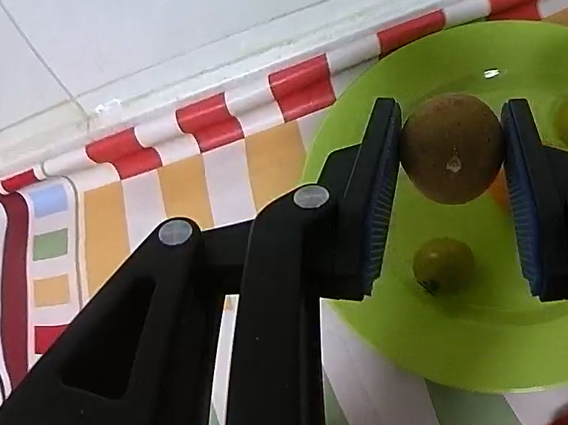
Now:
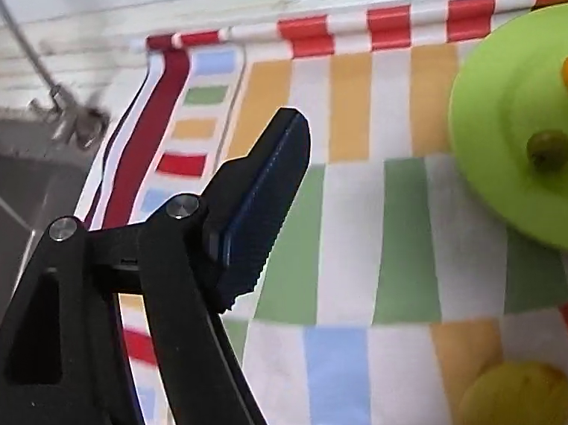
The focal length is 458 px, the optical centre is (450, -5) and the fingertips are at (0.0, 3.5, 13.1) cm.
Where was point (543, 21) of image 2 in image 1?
[397, 71]
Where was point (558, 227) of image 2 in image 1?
[491, 362]
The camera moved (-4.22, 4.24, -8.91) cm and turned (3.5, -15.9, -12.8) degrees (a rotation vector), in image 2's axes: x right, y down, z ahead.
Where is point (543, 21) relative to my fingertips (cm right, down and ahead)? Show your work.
In image 1: (397, 71)
Lens distortion: small
Without the rotation = (397, 71) rotated by (-3.5, 15.9, 12.8) degrees = (505, 101)
Disparity in y = 101 - 21 = 80 px
Pixels from centre = 101 - (-5) = 106 px
Depth = (focal length · move down - pixels from centre · move ahead) / disparity = (458 · 4.24 - 106 · (-8.91)) / 80 = (1941.92 - (-944.46)) / 80 = 2886.38 / 80 = 36.1 cm
Right of the camera ≈ 7.5 cm
Down from the camera ≈ 2.0 cm
From the fingertips = (right, down, depth) - fingertips = (7.5, 2.0, 36.1) - (0.0, 3.5, 13.1) = (7.5, -1.5, 23.0) cm
Between the fingers? no
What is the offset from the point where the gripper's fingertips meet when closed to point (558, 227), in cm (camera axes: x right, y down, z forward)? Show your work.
In image 1: (491, 362)
Lens distortion: too large to triangulate
Estimated depth ≈ 22.3 cm
Right of the camera ≈ 5.9 cm
Down from the camera ≈ 12.7 cm
From the fingertips = (right, down, depth) - fingertips = (5.9, 12.7, 22.3) - (0.0, 3.5, 13.1) = (5.9, 9.2, 9.2) cm
Between the fingers? no
